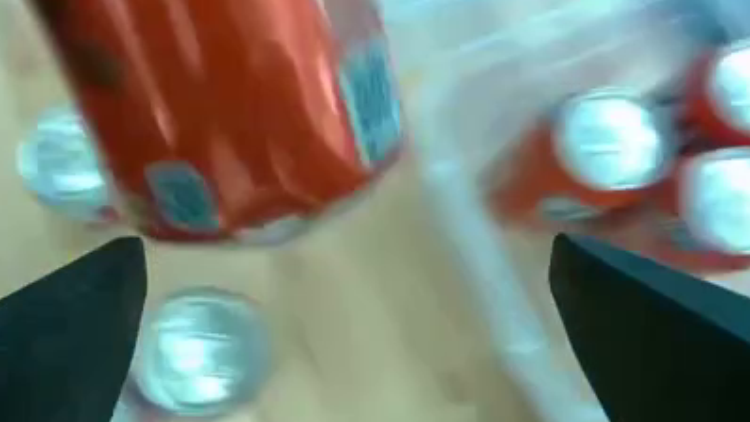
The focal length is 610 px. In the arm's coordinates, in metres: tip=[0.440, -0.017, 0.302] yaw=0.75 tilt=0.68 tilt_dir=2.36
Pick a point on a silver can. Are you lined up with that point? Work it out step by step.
Silver can: pixel (68, 183)
Where the gripper would land if it went straight down: (336, 342)
Error right in the picture ~ -0.138 m
Error up in the picture ~ 0.072 m
Picture right, in the arm's axes = (cos(yaw), sin(yaw)) = (cos(0.75), sin(0.75)) = (0.732, 0.682)
Picture up, in the arm's axes = (-sin(yaw), cos(yaw)) = (-0.682, 0.732)
Move = error right * picture right + error up * picture up = -0.138 * (0.732, 0.682) + 0.072 * (-0.682, 0.732) = (-0.150, -0.041) m
New position = tip + move = (0.440, -0.017) + (-0.150, -0.041) = (0.290, -0.058) m
Distance to move = sqrt((-0.150)**2 + (-0.041)**2) = 0.156 m
Lined up (within 0.02 m)? 0.156 >= 0.02, so no
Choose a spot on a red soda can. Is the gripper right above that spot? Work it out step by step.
Red soda can: pixel (726, 198)
Where the gripper would land if it went straight down: (336, 342)
Error right in the picture ~ 0.199 m
Error up in the picture ~ 0.066 m
Picture right, in the arm's axes = (cos(yaw), sin(yaw)) = (cos(0.75), sin(0.75)) = (0.732, 0.682)
Picture up, in the arm's axes = (-sin(yaw), cos(yaw)) = (-0.682, 0.732)
Move = error right * picture right + error up * picture up = 0.199 * (0.732, 0.682) + 0.066 * (-0.682, 0.732) = (0.101, 0.184) m
New position = tip + move = (0.440, -0.017) + (0.101, 0.184) = (0.541, 0.167) m
Distance to move = sqrt(0.101**2 + 0.184**2) = 0.210 m
Lined up (within 0.02 m)? 0.210 >= 0.02, so no
